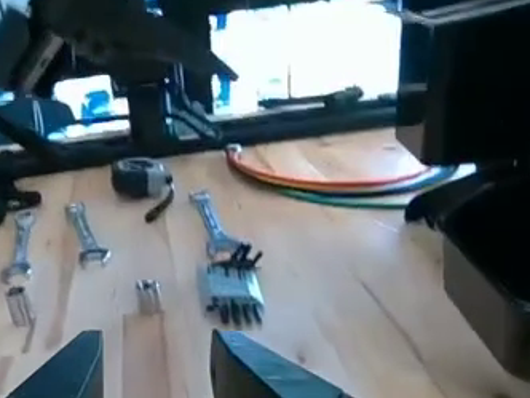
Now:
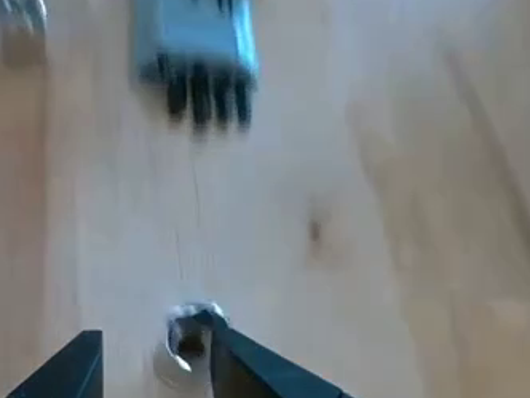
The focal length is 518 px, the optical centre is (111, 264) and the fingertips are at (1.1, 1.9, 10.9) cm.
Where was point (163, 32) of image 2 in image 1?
[213, 290]
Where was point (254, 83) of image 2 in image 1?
[262, 305]
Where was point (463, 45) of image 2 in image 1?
[370, 280]
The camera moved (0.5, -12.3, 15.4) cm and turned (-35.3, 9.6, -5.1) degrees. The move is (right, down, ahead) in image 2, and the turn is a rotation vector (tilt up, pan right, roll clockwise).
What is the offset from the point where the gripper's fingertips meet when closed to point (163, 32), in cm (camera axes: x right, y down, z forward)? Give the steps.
Same point in image 1: (213, 290)
Lens distortion: small
Corrected for the turn = (213, 290) rotated by (35.3, -9.6, 5.1) degrees = (145, -55)
Parallax in y = -55 − 32 = -87 px
Pixels from centre = -55 − 264 = -319 px
Depth = (focal length × move down − pixels from centre × move ahead) ÷ parallax = (518 × (-12.3) − (-319) × 15.4) ÷ (-87) = (-6371.4 − (-4912.6)) ÷ (-87) = -1458.8 ÷ (-87) = 16.8 cm
Right of the camera = (x − centre x) × depth ÷ focal length = (163 − 111) × 16.8 ÷ 518 = 1.7 cm
Down from the camera = (y − centre y) × depth ÷ focal length = (32 − 264) × 16.8 ÷ 518 = -7.5 cm
Offset = (right, down, depth) − fingertips = (1.7, -7.5, 16.8) − (1.1, 1.9, 10.9) = (0.6, -9.4, 5.9) cm
Would the fingertips close on that exact spot? no
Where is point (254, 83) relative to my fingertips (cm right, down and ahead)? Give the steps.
Same point in image 1: (262, 305)
Lens distortion: small
Corrected for the turn = (262, 305) rotated by (35.3, -9.6, 5.1) degrees = (195, -28)
Parallax in y = -28 − 83 = -111 px
Pixels from centre = -28 − 264 = -292 px
Depth = (focal length × move down − pixels from centre × move ahead) ÷ parallax = (518 × (-12.3) − (-292) × 15.4) ÷ (-111) = (-6371.4 − (-4496.8)) ÷ (-111) = -1874.6 ÷ (-111) = 16.9 cm
Right of the camera = (x − centre x) × depth ÷ focal length = (254 − 111) × 16.9 ÷ 518 = 4.7 cm
Down from the camera = (y − centre y) × depth ÷ focal length = (83 − 264) × 16.9 ÷ 518 = -5.9 cm
Offset = (right, down, depth) − fingertips = (4.7, -5.9, 16.9) − (1.1, 1.9, 10.9) = (3.6, -7.8, 6.0) cm
Would the fingertips close on that exact spot? no
